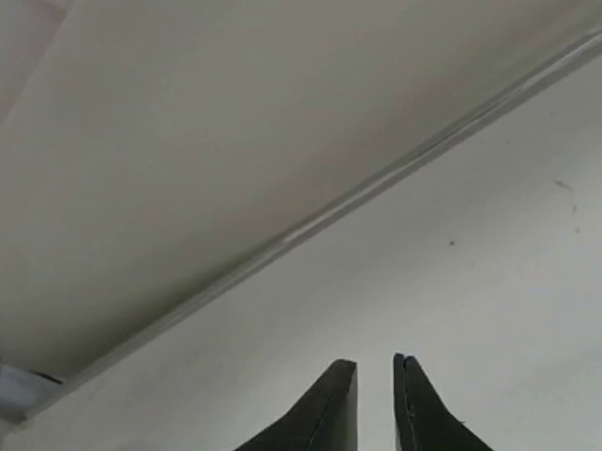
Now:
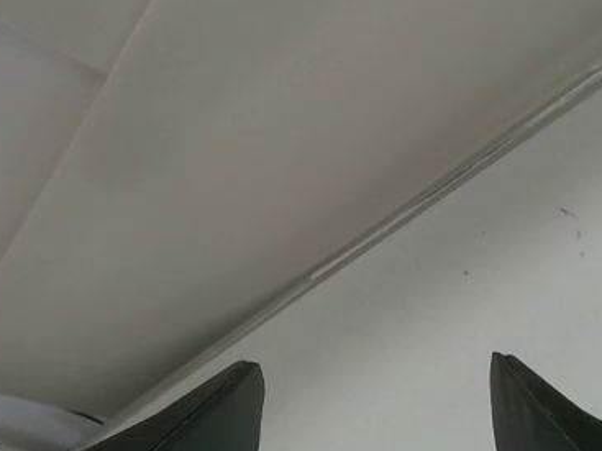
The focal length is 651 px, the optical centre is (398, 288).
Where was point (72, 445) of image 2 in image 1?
[29, 404]
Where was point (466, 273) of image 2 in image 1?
[453, 244]
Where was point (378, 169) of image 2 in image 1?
[360, 129]
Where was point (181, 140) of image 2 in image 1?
[149, 89]
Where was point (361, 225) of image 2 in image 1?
[340, 187]
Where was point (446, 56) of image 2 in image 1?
[440, 11]
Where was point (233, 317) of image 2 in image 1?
[201, 278]
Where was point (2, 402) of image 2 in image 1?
out of view
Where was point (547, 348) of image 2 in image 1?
[538, 328]
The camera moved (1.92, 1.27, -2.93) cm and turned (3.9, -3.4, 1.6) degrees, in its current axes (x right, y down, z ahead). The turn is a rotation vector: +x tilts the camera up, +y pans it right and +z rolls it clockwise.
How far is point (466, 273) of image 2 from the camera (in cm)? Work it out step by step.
Same point in image 1: (453, 244)
Lens distortion: small
Without the rotation = (453, 244) rotated by (-3.9, 3.4, -1.6) degrees = (491, 286)
Parallax in x = 491 - 466 = 25 px
Pixels from centre = 491 - 398 = 93 px
Depth = (focal length * move right - pixels from centre * move ahead) / parallax = (651 * 1.92 - 93 * (-2.93)) / 25 = (1249.92 - (-272.49)) / 25 = 1522.41 / 25 = 60.9 cm
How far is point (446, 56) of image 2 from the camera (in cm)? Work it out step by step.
Same point in image 1: (440, 11)
Lens distortion: small
Without the rotation = (440, 11) rotated by (-3.9, 3.4, -1.6) degrees = (470, 59)
Parallax in x = 470 - 446 = 24 px
Pixels from centre = 470 - 398 = 72 px
Depth = (focal length * move right - pixels from centre * move ahead) / parallax = (651 * 1.92 - 72 * (-2.93)) / 24 = (1249.92 - (-210.96)) / 24 = 1460.88 / 24 = 60.9 cm
